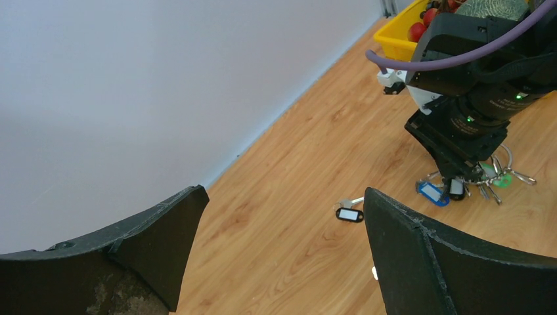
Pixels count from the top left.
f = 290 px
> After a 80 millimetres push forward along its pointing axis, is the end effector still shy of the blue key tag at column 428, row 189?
Yes.
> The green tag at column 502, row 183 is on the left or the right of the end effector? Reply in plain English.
To line up with the green tag at column 502, row 183, the gripper must shift right.
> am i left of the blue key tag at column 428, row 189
Yes.
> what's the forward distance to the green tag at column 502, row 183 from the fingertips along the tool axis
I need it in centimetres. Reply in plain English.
The green tag at column 502, row 183 lies ahead of the gripper tips, along the gripper axis, by 14.1 centimetres.
